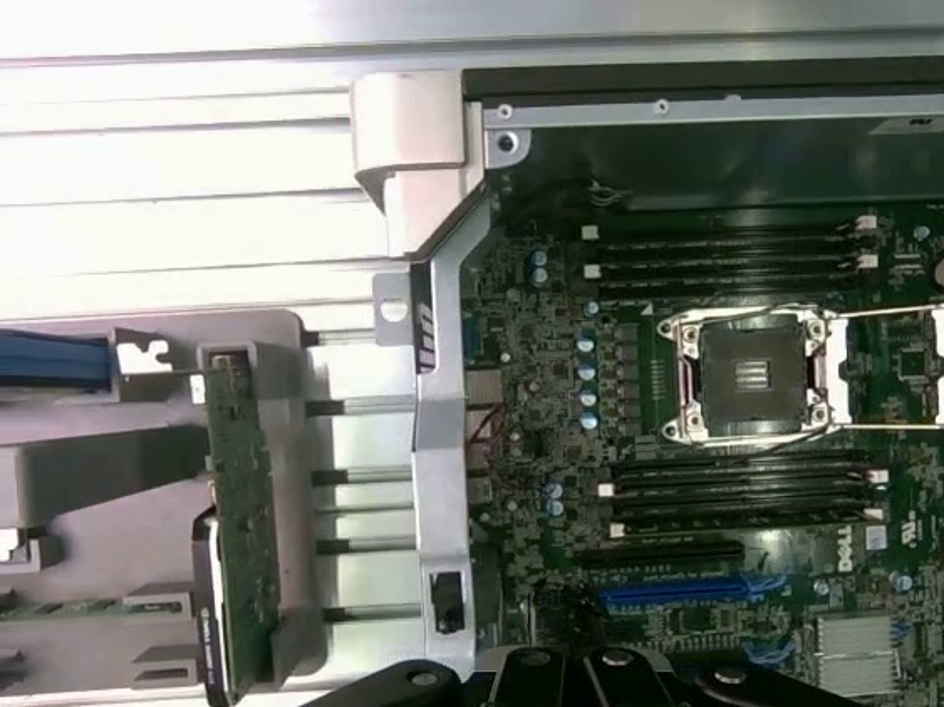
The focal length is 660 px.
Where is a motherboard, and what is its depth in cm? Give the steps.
Pixel: (731, 418)
Edge pixels: (729, 211), (736, 650)
Span in pixels = sqrt((736 - 729)^2 + (650 - 211)^2) = 439 px
True span ≈ 24.3 cm
Distance = focal length * true span / span in pixels = 660 * 24.3 / 439 = 36.5 cm
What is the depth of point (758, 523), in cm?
36.2
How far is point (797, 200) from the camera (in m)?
0.348
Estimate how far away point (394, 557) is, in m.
0.379
